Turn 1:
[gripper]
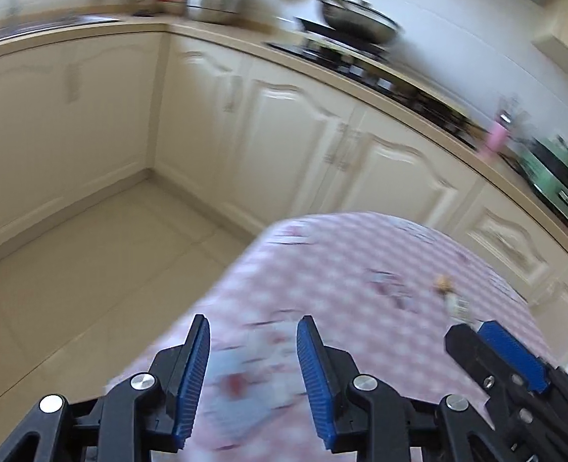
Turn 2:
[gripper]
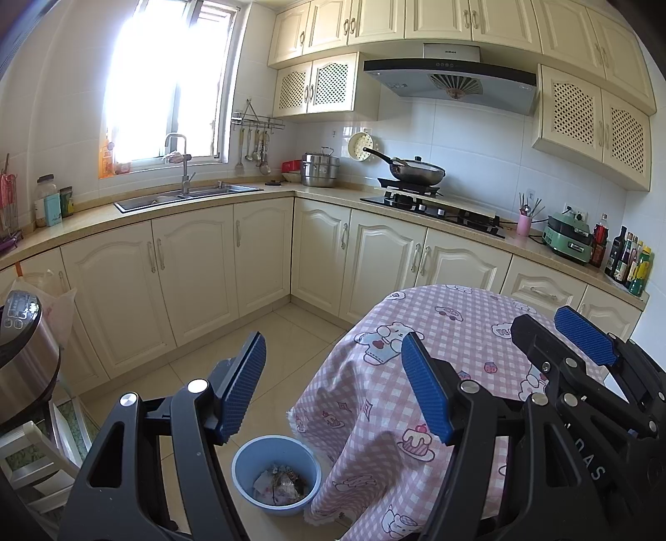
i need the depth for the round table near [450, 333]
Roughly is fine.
About 45 cm.

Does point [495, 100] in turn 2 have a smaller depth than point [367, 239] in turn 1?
No.

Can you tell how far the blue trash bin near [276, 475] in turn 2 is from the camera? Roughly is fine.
About 63 cm.

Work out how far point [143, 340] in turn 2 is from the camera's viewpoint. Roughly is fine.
About 95 cm.

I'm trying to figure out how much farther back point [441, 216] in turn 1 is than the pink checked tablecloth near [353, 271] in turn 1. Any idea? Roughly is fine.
About 52 cm.

